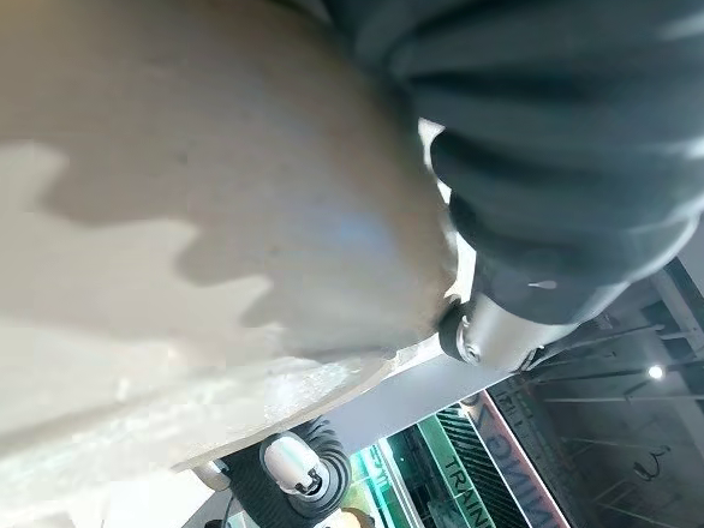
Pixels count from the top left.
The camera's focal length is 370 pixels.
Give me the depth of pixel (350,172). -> That's 0.072 metres.
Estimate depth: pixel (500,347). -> Looks like 0.095 metres.
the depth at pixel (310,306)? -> Approximately 0.080 metres.
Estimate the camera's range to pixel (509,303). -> Around 0.081 metres.
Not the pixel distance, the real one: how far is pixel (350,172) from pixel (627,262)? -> Close to 0.049 metres.
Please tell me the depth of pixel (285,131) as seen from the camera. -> Its depth is about 0.065 metres.
